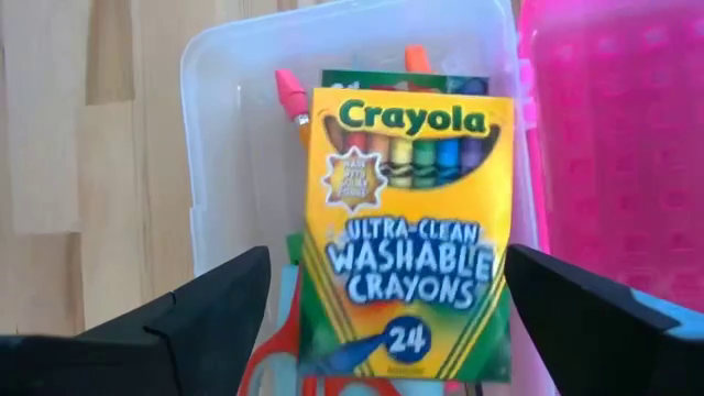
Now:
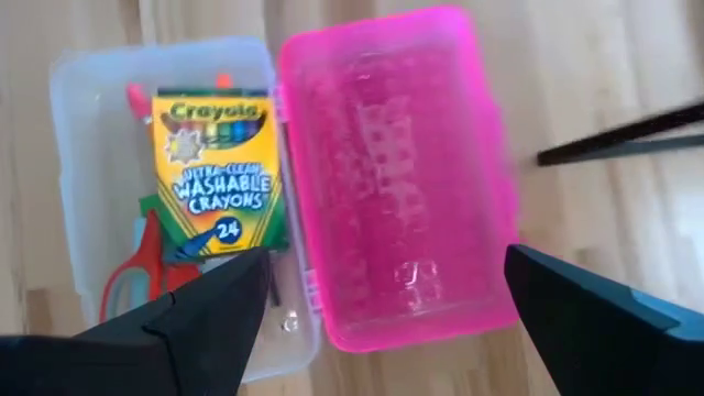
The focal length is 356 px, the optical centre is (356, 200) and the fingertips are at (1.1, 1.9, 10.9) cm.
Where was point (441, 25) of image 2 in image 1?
out of view
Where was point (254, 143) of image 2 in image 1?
[473, 184]
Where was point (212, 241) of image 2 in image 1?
[378, 355]
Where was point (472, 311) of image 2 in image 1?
out of view
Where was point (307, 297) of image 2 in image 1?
out of view
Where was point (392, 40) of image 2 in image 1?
out of view
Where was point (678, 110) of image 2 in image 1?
out of view
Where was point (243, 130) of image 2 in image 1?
[456, 157]
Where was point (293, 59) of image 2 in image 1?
[535, 13]
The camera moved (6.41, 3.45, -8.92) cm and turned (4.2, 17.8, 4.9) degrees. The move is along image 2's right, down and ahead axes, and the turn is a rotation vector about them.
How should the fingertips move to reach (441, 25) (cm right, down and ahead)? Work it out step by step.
Match in image 1: out of view, so can't triangulate
Estimated depth: about 25.5 cm
Right of the camera = (x - centre x) * depth / focal length = (441 - 356) * 25.5 / 356 = 6.1 cm
Down from the camera = (y - centre y) * depth / focal length = (25 - 200) * 25.5 / 356 = -12.5 cm
Offset = (right, down, depth) - fingertips = (6.1, -12.5, 25.5) - (1.1, 1.9, 10.9) = (5.0, -14.4, 14.6) cm
Between the fingers? no
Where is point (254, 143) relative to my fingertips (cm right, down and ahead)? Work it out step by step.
Match in image 1: (473, 184)
Lens distortion: small
Corrected for the turn = (473, 184) rotated by (-4.2, -17.8, -4.9) degrees = (358, 206)
Parallax in x = 358 - 254 = 104 px
Pixels from centre = 358 - 356 = 2 px
Depth = (focal length * move right - pixels from centre * move ahead) / parallax = (356 * 6.41 - 2 * (-8.92)) / 104 = (2281.96 - (-17.84)) / 104 = 2299.8 / 104 = 22.1 cm
Right of the camera = (x - centre x) * depth / focal length = (254 - 356) * 22.1 / 356 = -6.3 cm
Down from the camera = (y - centre y) * depth / focal length = (143 - 200) * 22.1 / 356 = -3.5 cm
Offset = (right, down, depth) - fingertips = (-6.3, -3.5, 22.1) - (1.1, 1.9, 10.9) = (-7.4, -5.4, 11.2) cm
Between the fingers? no
